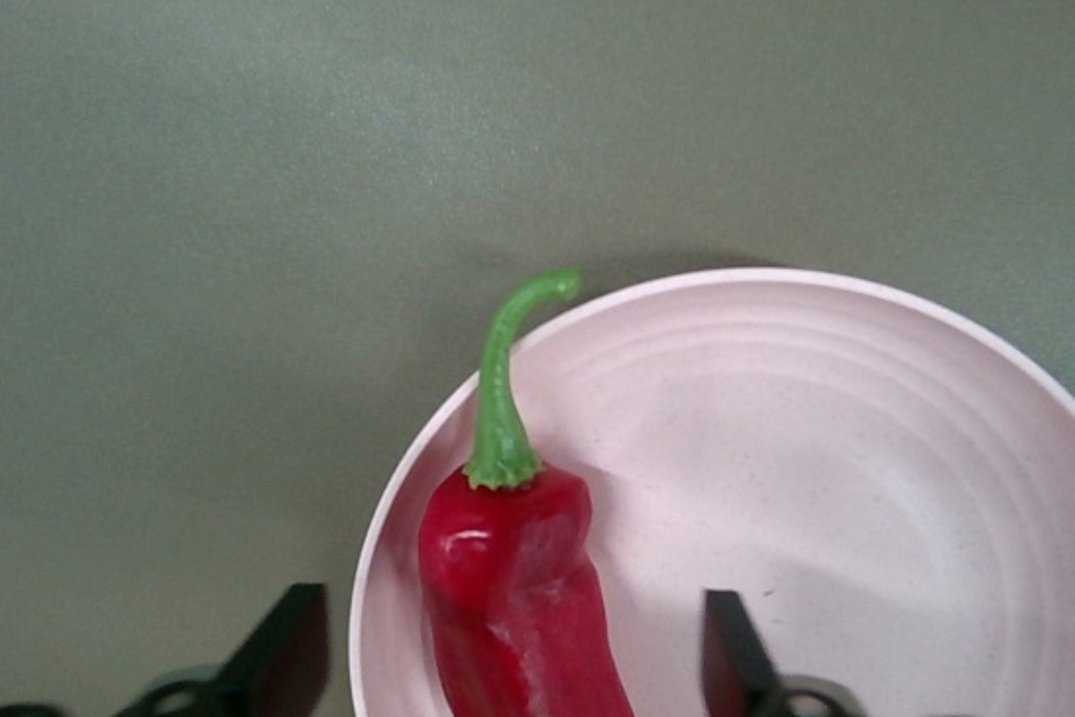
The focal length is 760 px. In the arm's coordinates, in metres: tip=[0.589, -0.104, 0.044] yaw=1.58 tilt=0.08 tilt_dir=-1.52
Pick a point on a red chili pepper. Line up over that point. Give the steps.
Red chili pepper: at (517, 633)
Where the gripper would land: (519, 629)
Offset right in the picture ≈ 0.000 m
Offset up in the picture ≈ -0.002 m
Picture right, in the arm's axes = (cos(yaw), sin(yaw)) = (cos(1.58), sin(1.58)) = (-0.009, 1.000)
Picture up, in the arm's axes = (-sin(yaw), cos(yaw)) = (-1.000, -0.009)
Move = offset right · picture right + offset up · picture up = 0.000 · (-0.009, 1.000) + (-0.002) · (-1.000, -0.009) = (0.002, 0.000) m
Goal = tip + move = (0.589, -0.104) + (0.002, 0.000) = (0.591, -0.104) m
Distance to move = √(0.002² + 0.000²) = 0.002 m
Lined up before moving (within 0.02 m)? 0.002 < 0.02, so yes
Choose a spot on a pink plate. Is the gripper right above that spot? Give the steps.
Pink plate: at (910, 525)
Where the gripper would land: (519, 629)
Offset right in the picture ≈ 0.099 m
Offset up in the picture ≈ 0.012 m
Picture right, in the arm's axes = (cos(yaw), sin(yaw)) = (cos(1.58), sin(1.58)) = (-0.009, 1.000)
Picture up, in the arm's axes = (-sin(yaw), cos(yaw)) = (-1.000, -0.009)
Move = offset right · picture right + offset up · picture up = 0.099 · (-0.009, 1.000) + 0.012 · (-1.000, -0.009) = (-0.013, 0.099) m
Goal = tip + move = (0.589, -0.104) + (-0.013, 0.099) = (0.576, -0.005) m
Distance to move = √((-0.013)² + 0.099²) = 0.100 m
Lined up (within 0.02 m)? 0.100 ≥ 0.02, so no
